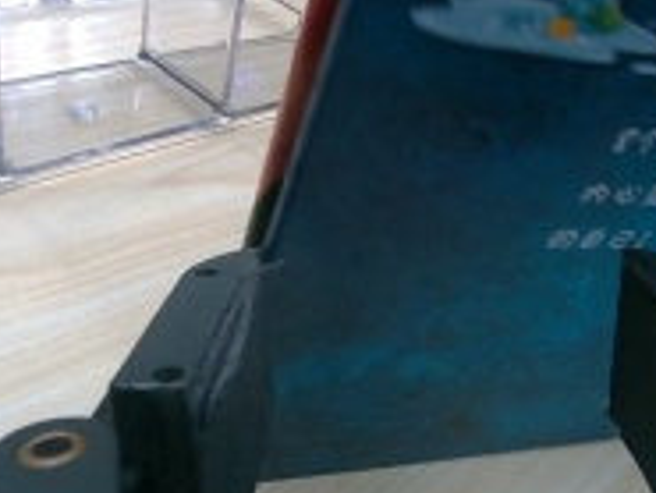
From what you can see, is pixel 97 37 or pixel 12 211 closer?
pixel 12 211

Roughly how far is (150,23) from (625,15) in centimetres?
24.5

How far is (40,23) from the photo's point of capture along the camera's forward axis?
295mm

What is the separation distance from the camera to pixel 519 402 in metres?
0.17

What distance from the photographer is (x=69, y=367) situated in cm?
17.7

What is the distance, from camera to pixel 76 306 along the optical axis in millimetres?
191

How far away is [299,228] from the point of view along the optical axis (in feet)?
0.36

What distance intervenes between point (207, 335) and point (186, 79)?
22.4cm

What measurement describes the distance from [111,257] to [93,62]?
4.11 inches

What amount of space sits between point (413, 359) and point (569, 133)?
5.5 centimetres

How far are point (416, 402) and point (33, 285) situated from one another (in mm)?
99

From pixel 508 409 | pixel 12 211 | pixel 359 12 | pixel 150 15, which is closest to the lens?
pixel 359 12

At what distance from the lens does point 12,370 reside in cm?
17.3

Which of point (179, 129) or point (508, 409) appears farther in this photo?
point (179, 129)

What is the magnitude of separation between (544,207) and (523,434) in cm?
7.7

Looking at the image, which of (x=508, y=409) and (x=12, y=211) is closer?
(x=508, y=409)

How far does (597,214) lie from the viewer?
128 mm

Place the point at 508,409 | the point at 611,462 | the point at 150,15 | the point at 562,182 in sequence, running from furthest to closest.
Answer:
the point at 150,15, the point at 611,462, the point at 508,409, the point at 562,182

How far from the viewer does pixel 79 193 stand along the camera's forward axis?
226 mm

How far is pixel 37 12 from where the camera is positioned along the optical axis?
0.30m

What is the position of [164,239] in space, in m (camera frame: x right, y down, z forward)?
(-0.045, -0.002, 0.218)

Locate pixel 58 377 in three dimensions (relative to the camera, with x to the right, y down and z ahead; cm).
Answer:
(-5.9, 2.9, 17.4)

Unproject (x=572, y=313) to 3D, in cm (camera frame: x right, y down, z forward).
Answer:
(4.8, 1.3, 14.7)
